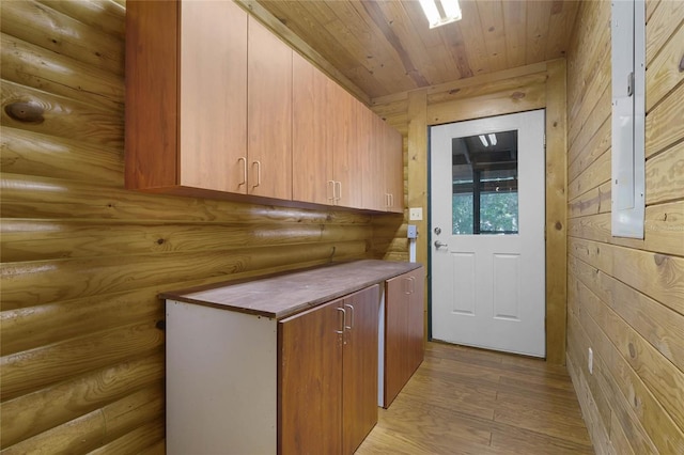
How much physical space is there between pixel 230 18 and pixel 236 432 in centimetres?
163

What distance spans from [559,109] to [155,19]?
283cm

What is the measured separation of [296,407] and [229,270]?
85 cm

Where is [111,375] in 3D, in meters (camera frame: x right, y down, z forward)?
(-0.89, 0.57, 1.23)

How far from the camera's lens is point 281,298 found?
50.6 inches

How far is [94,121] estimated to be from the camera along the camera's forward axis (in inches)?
46.6

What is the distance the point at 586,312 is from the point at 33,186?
264 cm

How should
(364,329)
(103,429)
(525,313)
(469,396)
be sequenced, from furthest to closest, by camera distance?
(525,313) > (469,396) > (364,329) > (103,429)

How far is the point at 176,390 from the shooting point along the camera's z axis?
1.35 metres

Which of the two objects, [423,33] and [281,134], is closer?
[281,134]

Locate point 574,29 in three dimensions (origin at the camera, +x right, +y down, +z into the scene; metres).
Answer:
(1.60, -1.36, 2.19)

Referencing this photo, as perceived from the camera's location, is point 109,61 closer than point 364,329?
Yes

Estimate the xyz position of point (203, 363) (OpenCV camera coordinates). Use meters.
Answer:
(-0.55, 0.54, 1.26)

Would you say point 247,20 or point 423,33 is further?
point 423,33

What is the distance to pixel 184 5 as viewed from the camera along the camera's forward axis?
1133mm

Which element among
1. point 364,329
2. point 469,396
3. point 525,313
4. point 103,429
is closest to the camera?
point 103,429

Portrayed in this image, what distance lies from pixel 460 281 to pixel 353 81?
2.13 m

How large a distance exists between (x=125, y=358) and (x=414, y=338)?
1840 millimetres

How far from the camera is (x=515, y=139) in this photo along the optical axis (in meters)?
2.77

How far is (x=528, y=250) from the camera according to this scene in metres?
2.70

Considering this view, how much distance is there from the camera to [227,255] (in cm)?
173

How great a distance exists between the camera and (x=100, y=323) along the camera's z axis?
1196 millimetres

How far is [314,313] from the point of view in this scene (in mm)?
1257
